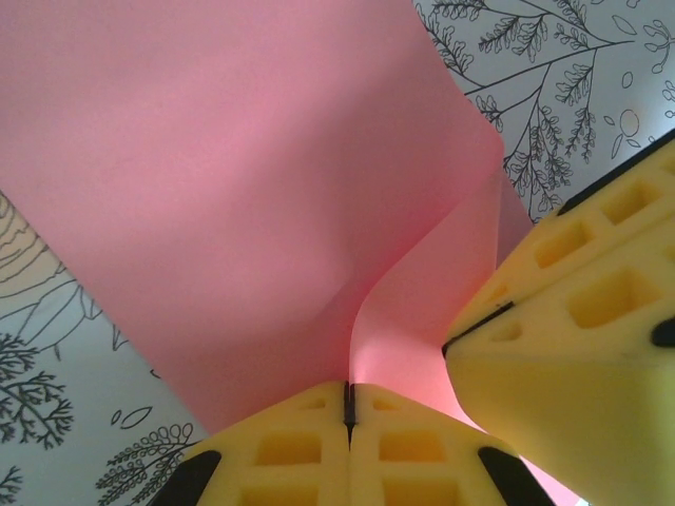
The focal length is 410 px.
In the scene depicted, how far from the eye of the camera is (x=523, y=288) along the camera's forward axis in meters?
0.07

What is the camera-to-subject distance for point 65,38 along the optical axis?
0.249ft

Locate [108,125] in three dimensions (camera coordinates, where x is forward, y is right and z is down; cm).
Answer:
(7.8, -4.5, -2.5)

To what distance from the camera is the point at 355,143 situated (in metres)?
0.10

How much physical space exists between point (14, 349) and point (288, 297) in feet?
0.17

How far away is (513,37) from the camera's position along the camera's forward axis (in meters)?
0.12

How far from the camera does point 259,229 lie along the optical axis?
0.09m

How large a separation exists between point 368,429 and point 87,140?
0.07 m

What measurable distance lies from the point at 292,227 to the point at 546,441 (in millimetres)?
62

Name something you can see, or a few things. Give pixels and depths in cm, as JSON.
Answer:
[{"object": "sheet", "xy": [244, 190], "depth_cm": 8.8}]

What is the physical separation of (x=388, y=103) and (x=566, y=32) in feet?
0.22

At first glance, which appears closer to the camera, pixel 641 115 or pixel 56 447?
pixel 56 447

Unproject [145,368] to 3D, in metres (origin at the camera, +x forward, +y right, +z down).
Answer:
(0.081, -0.039, 0.023)

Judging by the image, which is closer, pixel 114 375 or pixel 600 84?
pixel 114 375

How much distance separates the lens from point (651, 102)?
0.14 m

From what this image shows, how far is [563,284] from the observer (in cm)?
6.3

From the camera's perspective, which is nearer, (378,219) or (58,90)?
(58,90)

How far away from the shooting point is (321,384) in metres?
0.09
